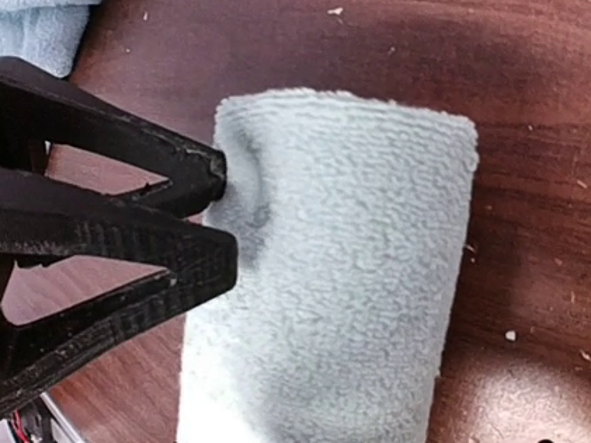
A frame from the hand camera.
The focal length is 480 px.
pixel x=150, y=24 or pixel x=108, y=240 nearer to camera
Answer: Pixel x=108, y=240
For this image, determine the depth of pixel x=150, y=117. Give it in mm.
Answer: 220 millimetres
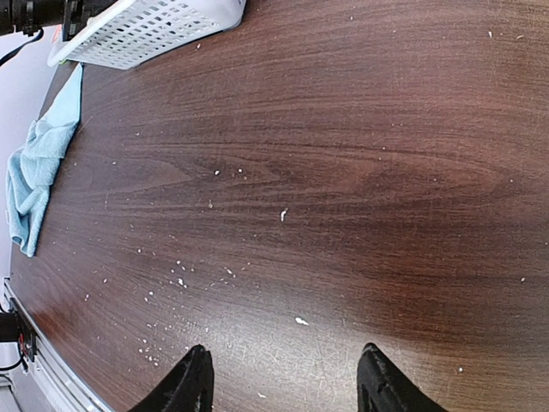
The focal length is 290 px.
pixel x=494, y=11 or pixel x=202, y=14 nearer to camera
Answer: Pixel x=494, y=11
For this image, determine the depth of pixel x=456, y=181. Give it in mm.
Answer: 143 millimetres
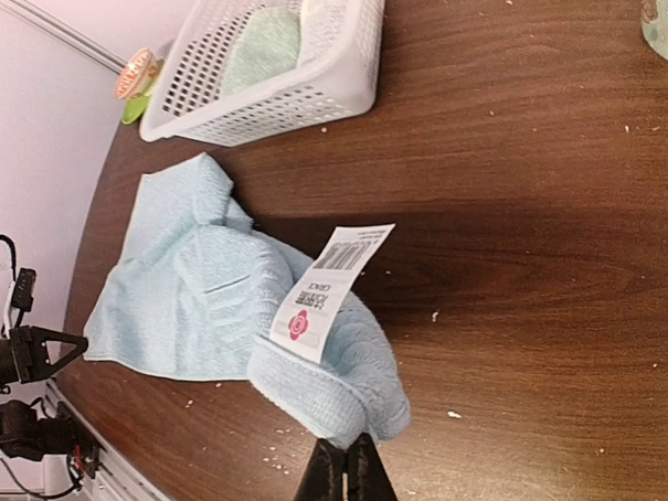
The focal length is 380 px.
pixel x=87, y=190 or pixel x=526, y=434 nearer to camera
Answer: Pixel x=526, y=434
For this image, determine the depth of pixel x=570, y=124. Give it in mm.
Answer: 224 millimetres
